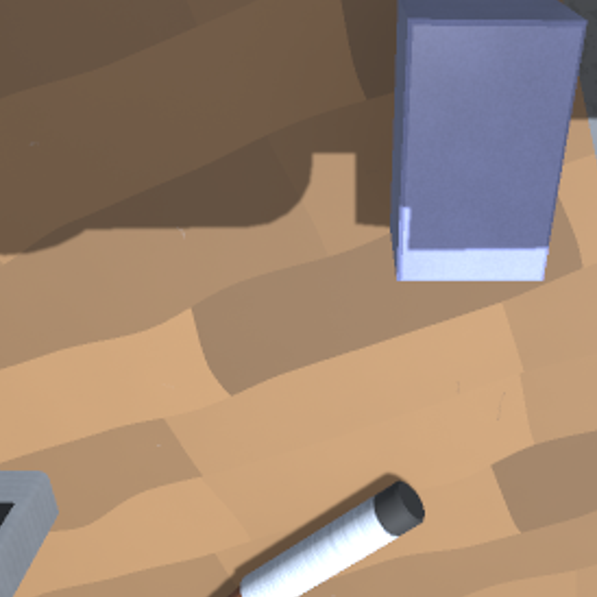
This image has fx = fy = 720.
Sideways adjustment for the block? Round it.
1 centimetre right.
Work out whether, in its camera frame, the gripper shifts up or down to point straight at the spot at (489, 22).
Up.
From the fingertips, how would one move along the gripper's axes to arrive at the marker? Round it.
3 centimetres left, 12 centimetres down and 10 centimetres forward.
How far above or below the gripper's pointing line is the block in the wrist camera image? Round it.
3 centimetres up.
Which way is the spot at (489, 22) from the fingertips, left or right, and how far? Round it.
1 centimetre right.
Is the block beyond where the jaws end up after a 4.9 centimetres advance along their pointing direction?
Yes.
